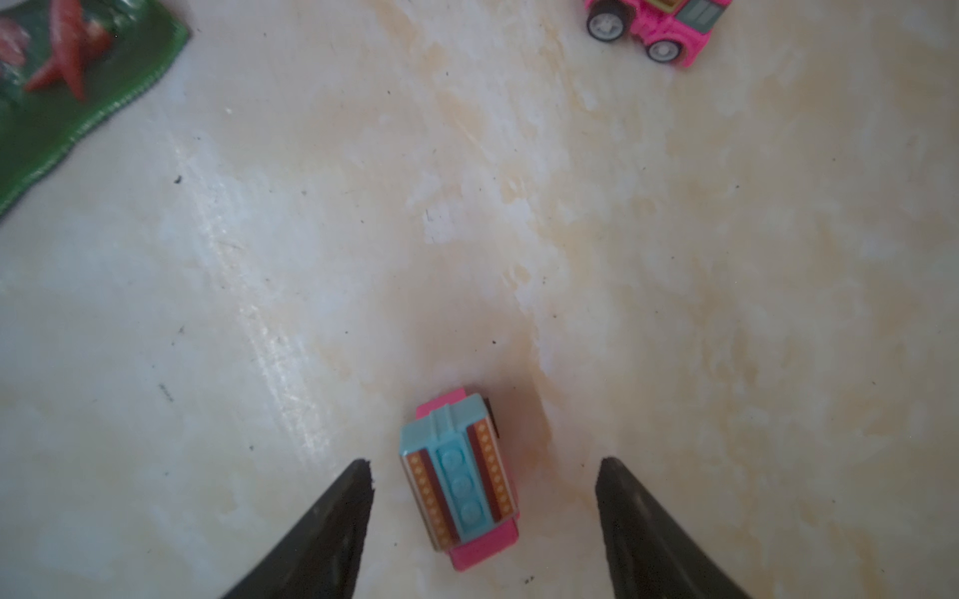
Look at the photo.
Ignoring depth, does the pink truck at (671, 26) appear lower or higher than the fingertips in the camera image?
Higher
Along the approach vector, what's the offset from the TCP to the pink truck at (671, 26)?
About 2.6 in
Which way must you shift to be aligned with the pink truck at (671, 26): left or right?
Right
